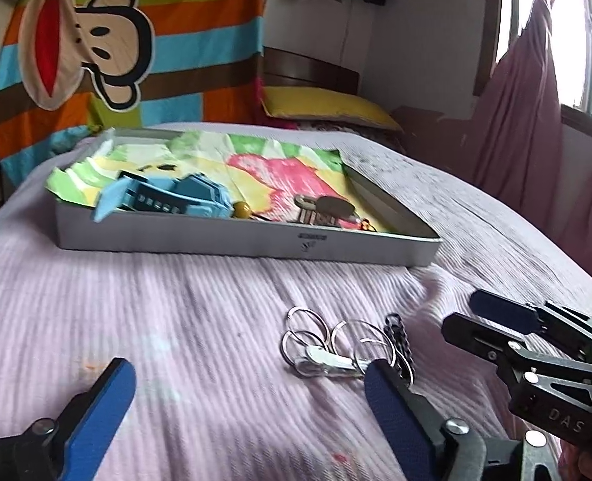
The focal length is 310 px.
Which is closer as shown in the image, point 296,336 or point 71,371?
point 71,371

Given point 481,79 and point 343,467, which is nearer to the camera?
point 343,467

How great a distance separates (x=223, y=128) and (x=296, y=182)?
0.231 m

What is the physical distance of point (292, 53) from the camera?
158.0cm

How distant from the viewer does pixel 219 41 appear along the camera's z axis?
4.239ft

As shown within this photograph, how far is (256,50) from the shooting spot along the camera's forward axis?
129.8 centimetres

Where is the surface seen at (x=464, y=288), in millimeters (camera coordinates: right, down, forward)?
(168, 41, 275)

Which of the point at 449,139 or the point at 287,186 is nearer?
the point at 287,186

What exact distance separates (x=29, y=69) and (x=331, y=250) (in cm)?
139.2

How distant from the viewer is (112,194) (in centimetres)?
15.1

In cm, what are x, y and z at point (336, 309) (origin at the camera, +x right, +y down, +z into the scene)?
(2.9, 4.7, 21.2)

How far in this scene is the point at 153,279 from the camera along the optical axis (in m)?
0.173

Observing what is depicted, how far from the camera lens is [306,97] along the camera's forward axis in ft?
4.326

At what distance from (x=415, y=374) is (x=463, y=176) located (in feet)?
4.077

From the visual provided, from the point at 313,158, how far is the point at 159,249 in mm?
323

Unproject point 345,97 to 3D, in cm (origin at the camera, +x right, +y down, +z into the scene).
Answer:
(26.2, -70.2, 142.0)

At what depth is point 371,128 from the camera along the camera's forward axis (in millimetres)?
1390

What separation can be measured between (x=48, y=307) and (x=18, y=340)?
2.7 cm

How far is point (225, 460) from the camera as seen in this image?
9.1 centimetres

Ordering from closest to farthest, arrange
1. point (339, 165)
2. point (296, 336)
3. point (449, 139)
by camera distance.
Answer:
point (296, 336) → point (339, 165) → point (449, 139)

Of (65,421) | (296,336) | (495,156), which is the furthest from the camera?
(495,156)

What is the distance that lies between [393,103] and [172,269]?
68.62 inches

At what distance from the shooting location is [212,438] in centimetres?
9.7
